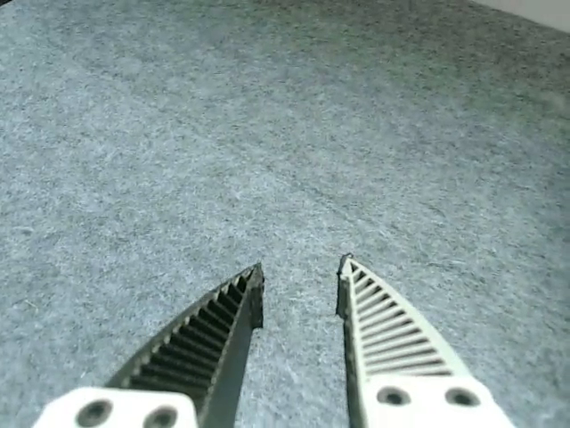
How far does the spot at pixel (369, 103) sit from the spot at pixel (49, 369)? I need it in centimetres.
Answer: 26.1 cm
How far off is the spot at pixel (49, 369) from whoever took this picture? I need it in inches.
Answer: 7.3 in
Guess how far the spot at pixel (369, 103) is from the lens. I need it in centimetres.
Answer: 30.5 cm
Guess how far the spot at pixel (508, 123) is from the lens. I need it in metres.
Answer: 0.293 m
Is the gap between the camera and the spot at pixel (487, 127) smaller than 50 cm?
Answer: Yes
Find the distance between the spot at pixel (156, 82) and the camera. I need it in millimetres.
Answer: 317 mm
